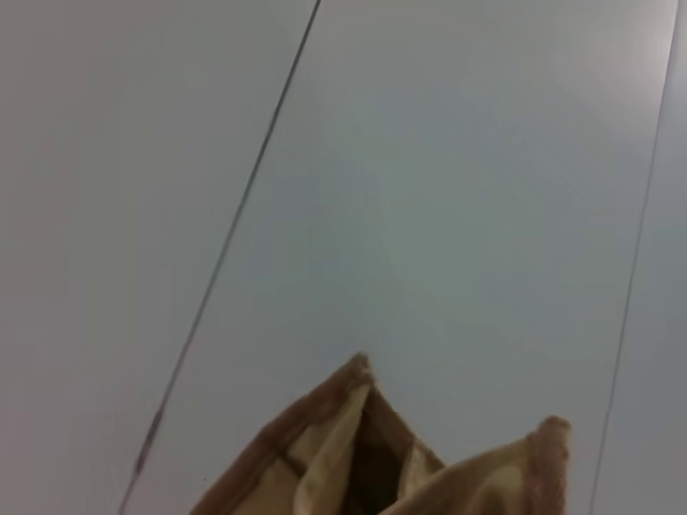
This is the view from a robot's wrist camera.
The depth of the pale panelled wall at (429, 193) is 22.4 in.
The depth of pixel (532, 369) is 23.1 in.
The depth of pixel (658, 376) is 25.8 in.
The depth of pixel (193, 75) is 19.3 in.
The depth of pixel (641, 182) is 27.2 in.
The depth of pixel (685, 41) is 30.1 in.
